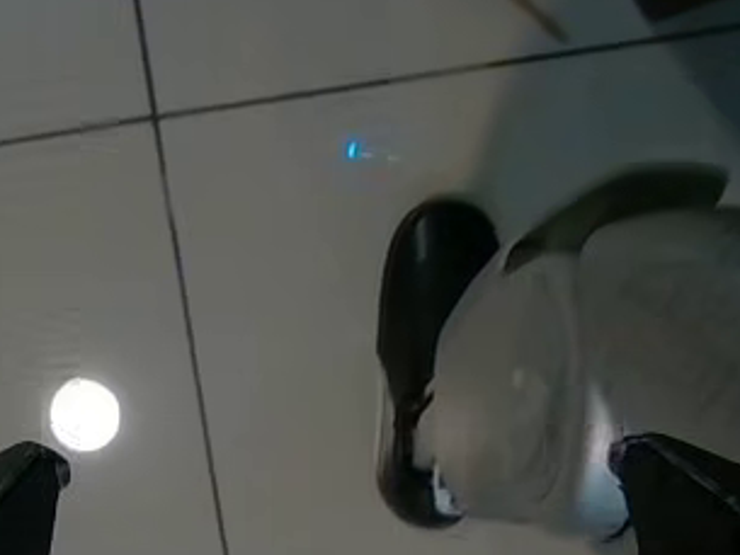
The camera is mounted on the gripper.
### How far away does pixel 556,379 sit from the point where this was shot?
[A] 40 inches
[B] 81 inches
[C] 20 inches
[D] 10 inches
[D]

### From this vantage point, how far off is pixel 302,241?
[A] 81 inches
[B] 43 inches
[C] 23 inches
[C]

### Going by depth from the camera, is pixel 209,459 the nearer one relative to pixel 663,301?
[A] No
[B] Yes
[A]

### Pick the nearer of pixel 217,439 and pixel 675,275.
[A] pixel 675,275
[B] pixel 217,439
[A]

### Say the depth of pixel 81,35.
[A] 11 inches
[B] 22 inches
[B]

